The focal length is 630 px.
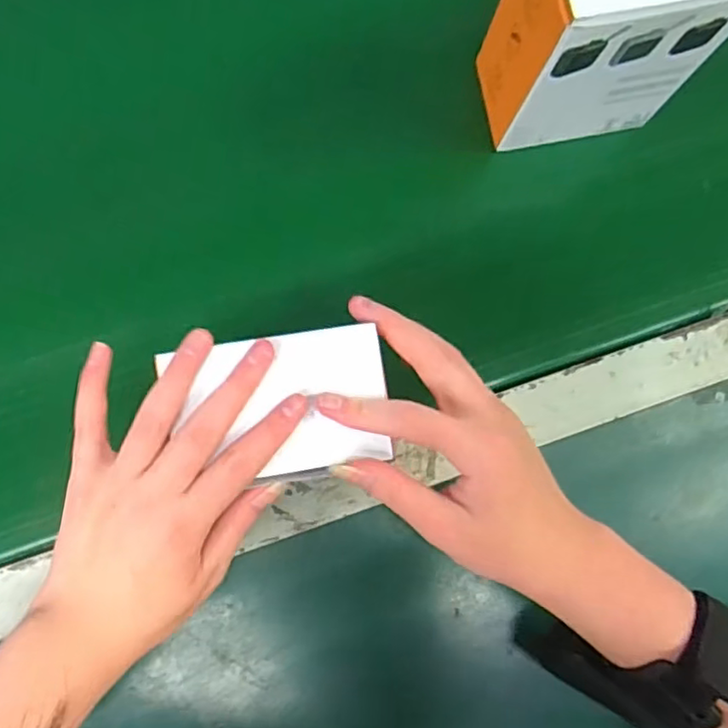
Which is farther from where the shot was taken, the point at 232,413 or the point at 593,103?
the point at 593,103

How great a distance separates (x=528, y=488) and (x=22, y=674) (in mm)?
229

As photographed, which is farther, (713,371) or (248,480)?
(713,371)

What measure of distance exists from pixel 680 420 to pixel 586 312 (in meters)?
0.09

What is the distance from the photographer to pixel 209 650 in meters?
0.34

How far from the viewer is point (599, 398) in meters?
0.39

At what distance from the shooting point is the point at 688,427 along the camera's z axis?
0.39 metres

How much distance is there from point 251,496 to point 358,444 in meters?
0.05

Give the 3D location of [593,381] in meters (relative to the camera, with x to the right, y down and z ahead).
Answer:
(0.138, 0.014, 0.393)

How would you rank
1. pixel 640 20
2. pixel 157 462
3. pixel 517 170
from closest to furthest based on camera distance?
pixel 157 462
pixel 640 20
pixel 517 170

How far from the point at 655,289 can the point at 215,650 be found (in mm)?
350

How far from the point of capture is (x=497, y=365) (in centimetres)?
38.7

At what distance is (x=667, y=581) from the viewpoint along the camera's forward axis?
0.943 ft

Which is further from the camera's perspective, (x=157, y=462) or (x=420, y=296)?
(x=420, y=296)

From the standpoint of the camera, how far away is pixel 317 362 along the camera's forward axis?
0.911ft

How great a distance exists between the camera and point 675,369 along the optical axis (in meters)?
0.40

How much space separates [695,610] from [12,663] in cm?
29.6

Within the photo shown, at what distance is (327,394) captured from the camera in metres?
0.27

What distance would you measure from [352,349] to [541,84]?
0.18 m

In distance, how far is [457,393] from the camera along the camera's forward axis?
279 mm

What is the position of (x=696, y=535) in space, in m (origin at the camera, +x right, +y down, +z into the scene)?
(0.199, 0.106, 0.381)

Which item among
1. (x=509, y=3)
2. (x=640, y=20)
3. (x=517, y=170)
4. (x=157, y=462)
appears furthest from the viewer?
(x=517, y=170)

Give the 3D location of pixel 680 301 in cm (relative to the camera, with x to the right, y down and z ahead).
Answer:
(19.8, -3.5, 41.6)
